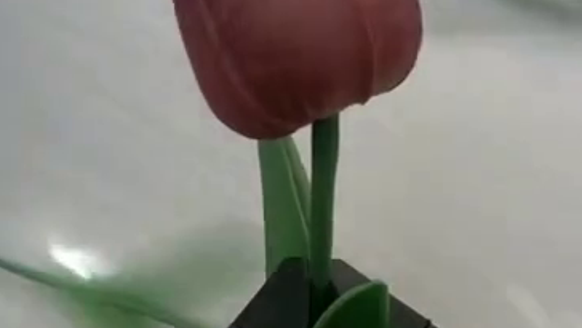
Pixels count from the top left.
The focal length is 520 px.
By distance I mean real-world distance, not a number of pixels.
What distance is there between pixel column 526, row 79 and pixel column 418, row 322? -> 224 mm
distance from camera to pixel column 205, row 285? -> 276 mm
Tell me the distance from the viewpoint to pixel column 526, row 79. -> 265 mm
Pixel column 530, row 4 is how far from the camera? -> 280 mm
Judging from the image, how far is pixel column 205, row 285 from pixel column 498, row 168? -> 160 mm
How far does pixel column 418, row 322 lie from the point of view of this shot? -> 75 mm
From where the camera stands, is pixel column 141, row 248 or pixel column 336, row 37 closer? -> pixel column 336, row 37
